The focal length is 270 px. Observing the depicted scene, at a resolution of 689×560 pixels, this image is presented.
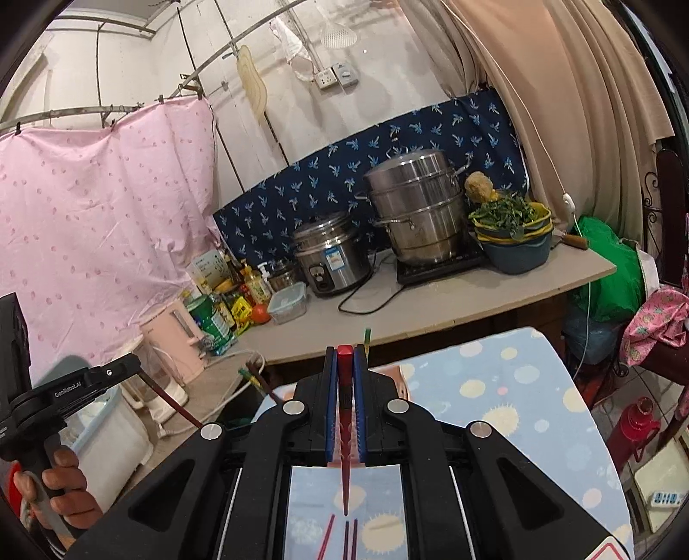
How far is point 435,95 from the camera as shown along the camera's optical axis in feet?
2.960

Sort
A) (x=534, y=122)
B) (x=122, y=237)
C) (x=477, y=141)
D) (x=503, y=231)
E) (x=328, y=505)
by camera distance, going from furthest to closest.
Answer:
(x=477, y=141) → (x=122, y=237) → (x=534, y=122) → (x=503, y=231) → (x=328, y=505)

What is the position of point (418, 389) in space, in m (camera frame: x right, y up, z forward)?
(0.138, -0.191, 0.474)

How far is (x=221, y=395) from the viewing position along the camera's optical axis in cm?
59.6

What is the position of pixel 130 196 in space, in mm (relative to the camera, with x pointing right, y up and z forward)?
(-890, 383, 781)

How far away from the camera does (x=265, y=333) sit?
2.997ft

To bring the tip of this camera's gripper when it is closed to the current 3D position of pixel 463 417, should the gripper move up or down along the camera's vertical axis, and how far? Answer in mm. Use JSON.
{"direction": "down", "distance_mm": 172}

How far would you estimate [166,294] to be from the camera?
89.3cm

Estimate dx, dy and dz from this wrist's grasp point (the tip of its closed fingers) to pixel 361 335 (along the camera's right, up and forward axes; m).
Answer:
(0.037, -0.080, 0.540)

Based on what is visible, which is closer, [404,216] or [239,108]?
[404,216]

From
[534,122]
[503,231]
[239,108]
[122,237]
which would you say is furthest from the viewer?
[239,108]

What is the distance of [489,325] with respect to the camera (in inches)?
27.57

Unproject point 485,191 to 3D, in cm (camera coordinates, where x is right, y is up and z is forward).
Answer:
(44.6, 31.4, 73.2)

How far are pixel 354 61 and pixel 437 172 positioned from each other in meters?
0.786

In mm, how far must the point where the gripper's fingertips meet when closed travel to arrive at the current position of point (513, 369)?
424

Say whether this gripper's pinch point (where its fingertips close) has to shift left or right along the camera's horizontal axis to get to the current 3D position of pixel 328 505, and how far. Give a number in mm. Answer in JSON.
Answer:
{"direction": "left", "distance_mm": 28}

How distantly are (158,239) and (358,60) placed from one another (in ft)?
3.888

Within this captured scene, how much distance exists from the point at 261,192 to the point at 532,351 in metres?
1.180

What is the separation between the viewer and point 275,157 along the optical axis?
1.148 m

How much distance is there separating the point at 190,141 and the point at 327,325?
43.60 inches

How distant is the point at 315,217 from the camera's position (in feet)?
3.561

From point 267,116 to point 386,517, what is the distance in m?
1.464

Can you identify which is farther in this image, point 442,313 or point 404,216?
point 404,216

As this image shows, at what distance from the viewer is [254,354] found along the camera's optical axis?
74.9 centimetres

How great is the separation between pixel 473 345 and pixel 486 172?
711 mm

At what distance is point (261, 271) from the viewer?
1.203 m

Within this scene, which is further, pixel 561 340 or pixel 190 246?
pixel 190 246
